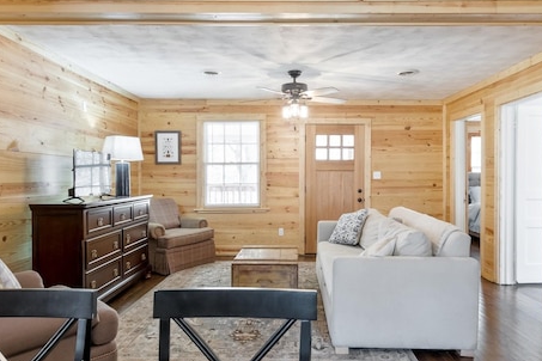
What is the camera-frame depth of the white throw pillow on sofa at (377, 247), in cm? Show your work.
Edge pixels: (363, 250), (395, 248)
True span parallel to the image plane ~ 23.5 cm
Span in the image = sqrt((395 - 363)**2 + (250 - 248)**2) = 32 px
Focal length ~ 400 px
Distance from the camera = focal length * true span / span in the image = 400 * 23.5 / 32 = 293.8 cm
